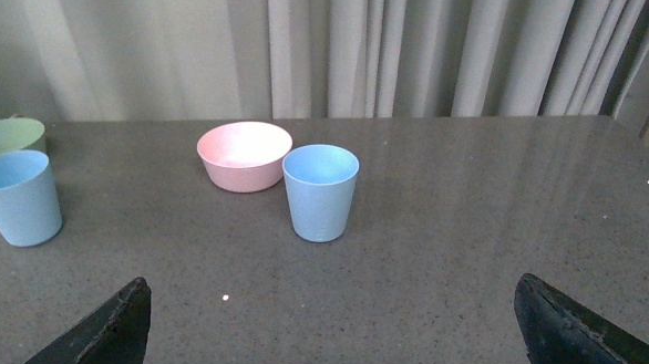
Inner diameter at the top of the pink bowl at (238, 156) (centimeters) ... 11.0 cm
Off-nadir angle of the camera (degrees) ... 57°
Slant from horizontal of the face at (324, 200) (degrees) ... 82°
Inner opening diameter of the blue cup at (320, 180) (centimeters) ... 6.9 cm
